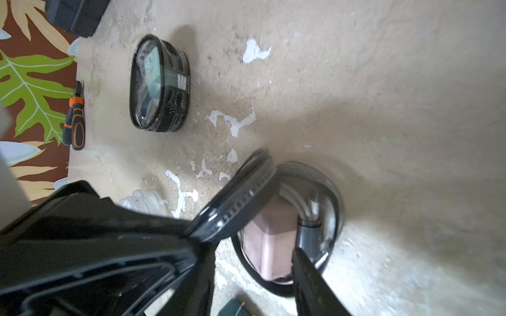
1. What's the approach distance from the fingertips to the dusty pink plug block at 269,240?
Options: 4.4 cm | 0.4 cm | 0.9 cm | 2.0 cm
2.0 cm
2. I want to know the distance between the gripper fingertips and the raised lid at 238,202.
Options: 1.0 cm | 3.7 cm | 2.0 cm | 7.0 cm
3.7 cm
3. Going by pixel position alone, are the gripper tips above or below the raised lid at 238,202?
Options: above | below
below
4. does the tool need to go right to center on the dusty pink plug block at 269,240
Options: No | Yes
Yes
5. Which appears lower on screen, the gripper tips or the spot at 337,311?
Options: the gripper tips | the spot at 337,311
the spot at 337,311
